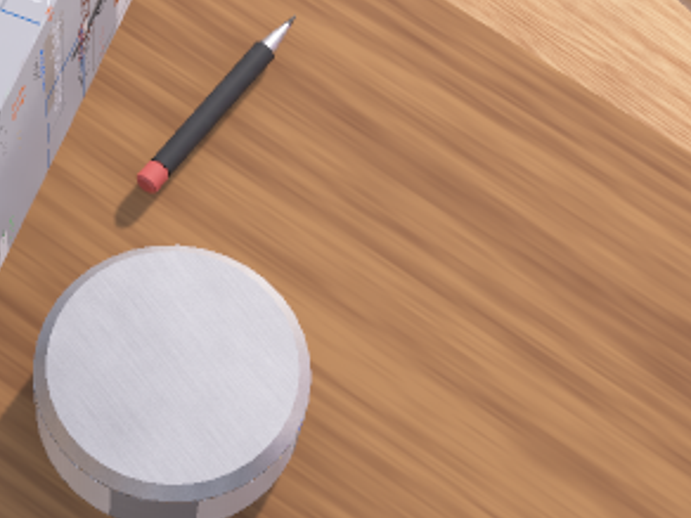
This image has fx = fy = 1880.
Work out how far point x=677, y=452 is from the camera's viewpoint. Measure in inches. 24
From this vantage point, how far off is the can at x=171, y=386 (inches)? 22
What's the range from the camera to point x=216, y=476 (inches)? 22
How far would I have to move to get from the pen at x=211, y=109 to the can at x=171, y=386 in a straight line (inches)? 5
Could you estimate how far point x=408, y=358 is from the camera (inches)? 24
